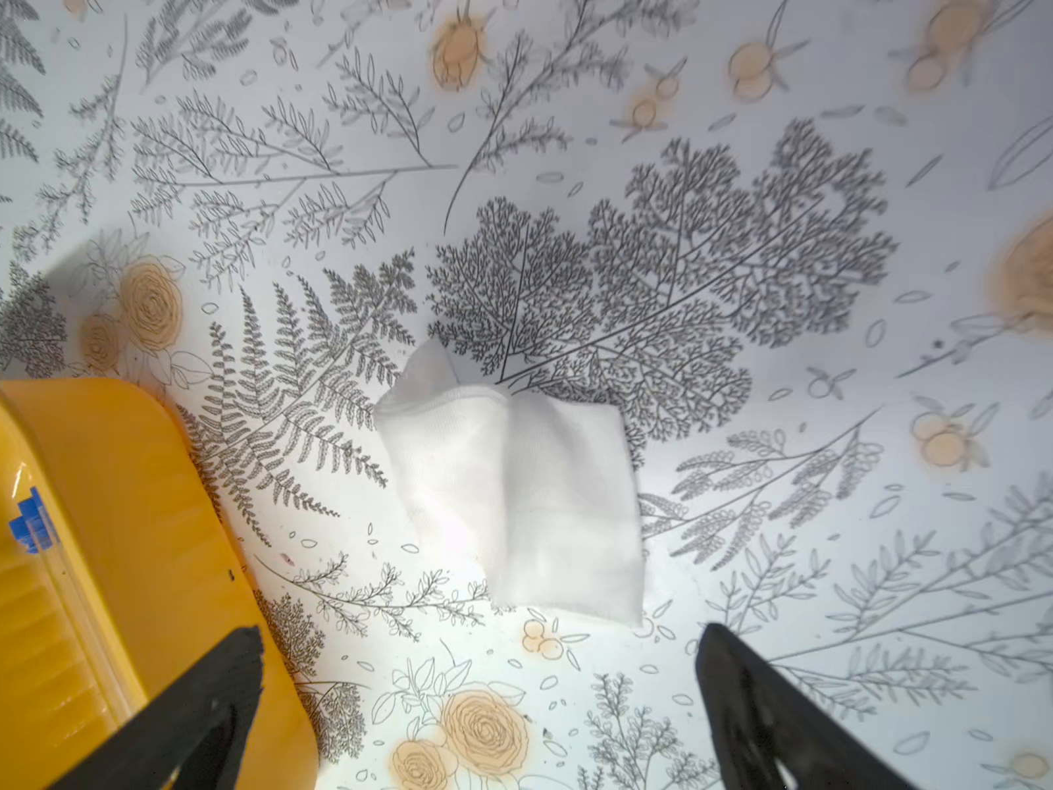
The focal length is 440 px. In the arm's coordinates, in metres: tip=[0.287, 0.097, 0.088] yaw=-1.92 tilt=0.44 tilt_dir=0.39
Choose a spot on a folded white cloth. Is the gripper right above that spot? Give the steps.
Folded white cloth: at (511, 499)
Going straight down, the gripper lands at: (536, 513)
Error right in the image ≈ -0.010 m
Error up in the image ≈ 0.004 m
Image right, in the arm's axes = (cos(yaw), sin(yaw)) = (cos(-1.92), sin(-1.92)) = (-0.342, -0.940)
Image up, in the arm's axes = (-sin(yaw), cos(yaw)) = (0.940, -0.342)
Move = error right * image right + error up * image up = -0.010 * (-0.342, -0.940) + 0.004 * (0.940, -0.342) = (0.007, 0.008) m
Goal = tip + move = (0.287, 0.097) + (0.007, 0.008) = (0.294, 0.105) m
Length of the move = sqrt(0.007^2 + 0.008^2) = 0.011 m
Lined up (within 0.02 m)? 0.011 < 0.02, so yes
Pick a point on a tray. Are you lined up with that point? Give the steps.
Tray: at (123, 479)
Going straight down, the gripper lands at: (536, 513)
Error right in the image ≈ -0.154 m
Error up in the image ≈ 0.009 m
Image right, in the arm's axes = (cos(yaw), sin(yaw)) = (cos(-1.92), sin(-1.92)) = (-0.342, -0.940)
Image up, in the arm's axes = (-sin(yaw), cos(yaw)) = (0.940, -0.342)
Move = error right * image right + error up * image up = -0.154 * (-0.342, -0.940) + 0.009 * (0.940, -0.342) = (0.061, 0.142) m
Goal = tip + move = (0.287, 0.097) + (0.061, 0.142) = (0.348, 0.239) m
Length of the move = sqrt(0.061^2 + 0.142^2) = 0.155 m
Lined up (within 0.02 m)? 0.155 >= 0.02, so no
